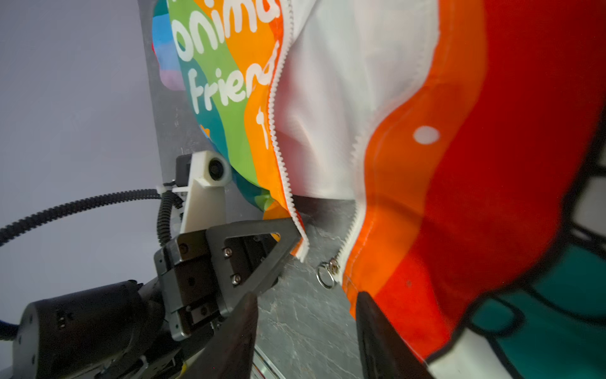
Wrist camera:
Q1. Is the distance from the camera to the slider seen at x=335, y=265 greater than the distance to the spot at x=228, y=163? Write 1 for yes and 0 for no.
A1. 0

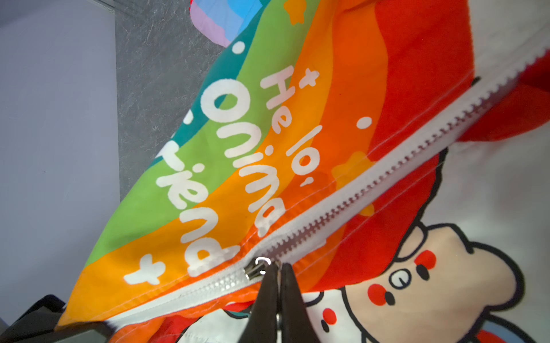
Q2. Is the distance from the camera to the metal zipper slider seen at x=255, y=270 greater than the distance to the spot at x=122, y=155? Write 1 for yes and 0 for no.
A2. 0

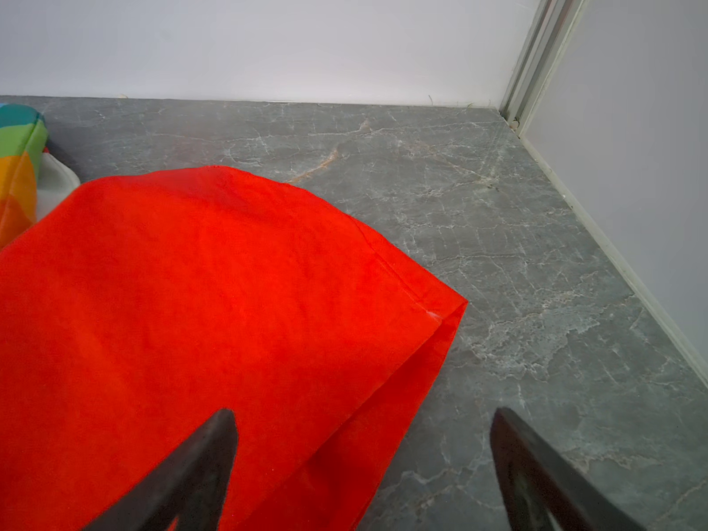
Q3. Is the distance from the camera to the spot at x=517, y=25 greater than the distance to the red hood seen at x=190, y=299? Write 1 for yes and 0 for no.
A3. 1

